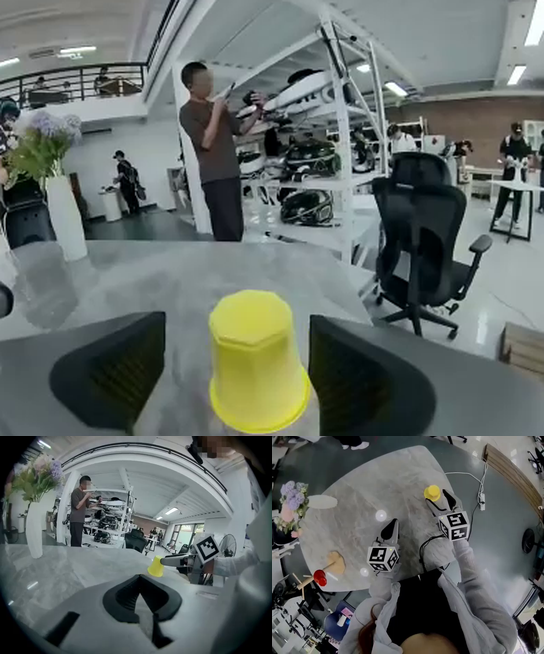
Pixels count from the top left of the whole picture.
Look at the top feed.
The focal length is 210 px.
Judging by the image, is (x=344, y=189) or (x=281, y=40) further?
(x=281, y=40)

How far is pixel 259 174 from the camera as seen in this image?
68.84 inches

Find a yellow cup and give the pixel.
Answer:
(261, 363)

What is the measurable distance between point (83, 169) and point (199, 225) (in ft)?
12.516

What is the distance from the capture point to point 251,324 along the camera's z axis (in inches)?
4.13

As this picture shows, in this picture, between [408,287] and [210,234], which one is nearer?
[408,287]

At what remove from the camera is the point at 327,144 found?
4.580ft

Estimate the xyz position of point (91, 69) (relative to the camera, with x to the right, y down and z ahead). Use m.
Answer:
(-4.046, -3.518, 3.081)

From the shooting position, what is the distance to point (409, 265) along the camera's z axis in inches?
42.71

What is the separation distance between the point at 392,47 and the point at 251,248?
159.58 inches

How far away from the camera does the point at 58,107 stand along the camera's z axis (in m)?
2.550

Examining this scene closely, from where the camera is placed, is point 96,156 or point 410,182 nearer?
point 410,182

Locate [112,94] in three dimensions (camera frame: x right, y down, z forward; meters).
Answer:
(-3.605, -2.917, 3.517)

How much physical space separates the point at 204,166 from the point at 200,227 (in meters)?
1.572

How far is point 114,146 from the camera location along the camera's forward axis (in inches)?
162.32

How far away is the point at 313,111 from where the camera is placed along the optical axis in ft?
3.580

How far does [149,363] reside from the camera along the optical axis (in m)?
0.067

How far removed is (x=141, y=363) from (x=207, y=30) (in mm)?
2638
